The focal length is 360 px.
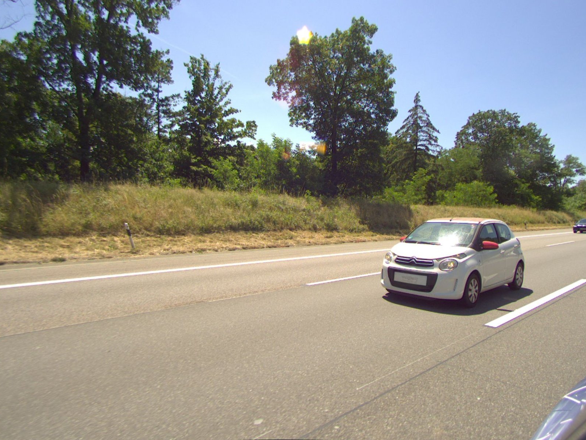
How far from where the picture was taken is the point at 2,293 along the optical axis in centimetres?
666

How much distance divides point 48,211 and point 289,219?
37.9ft

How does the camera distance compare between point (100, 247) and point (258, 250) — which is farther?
point (258, 250)

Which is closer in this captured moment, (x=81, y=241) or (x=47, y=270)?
(x=47, y=270)

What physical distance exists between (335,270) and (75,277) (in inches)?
254

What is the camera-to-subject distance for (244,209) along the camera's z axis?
770 inches

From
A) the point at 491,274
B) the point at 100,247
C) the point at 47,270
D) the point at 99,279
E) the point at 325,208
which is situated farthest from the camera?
the point at 325,208

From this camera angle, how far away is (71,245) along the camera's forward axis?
1253 cm

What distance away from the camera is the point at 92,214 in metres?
14.1

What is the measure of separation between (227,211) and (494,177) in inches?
2276

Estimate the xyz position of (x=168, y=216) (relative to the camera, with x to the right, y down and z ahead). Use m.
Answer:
(-5.59, -0.17, 16.14)

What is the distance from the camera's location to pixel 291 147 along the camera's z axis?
1084 inches

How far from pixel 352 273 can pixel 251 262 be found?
11.1 feet

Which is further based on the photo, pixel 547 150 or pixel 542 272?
pixel 547 150

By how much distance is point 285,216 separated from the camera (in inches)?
815

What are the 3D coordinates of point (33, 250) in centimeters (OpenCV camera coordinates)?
(-853, 95, 1172)

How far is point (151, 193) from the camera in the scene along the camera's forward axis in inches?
687

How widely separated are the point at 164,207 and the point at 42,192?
4719mm

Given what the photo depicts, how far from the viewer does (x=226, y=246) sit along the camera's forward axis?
50.8 ft

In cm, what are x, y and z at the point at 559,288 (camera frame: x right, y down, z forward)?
(553, 136, 772)

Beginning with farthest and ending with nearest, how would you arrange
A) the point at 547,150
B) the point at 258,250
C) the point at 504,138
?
the point at 547,150 → the point at 504,138 → the point at 258,250

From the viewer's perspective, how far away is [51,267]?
1038 cm

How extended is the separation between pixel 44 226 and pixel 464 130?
68.1m
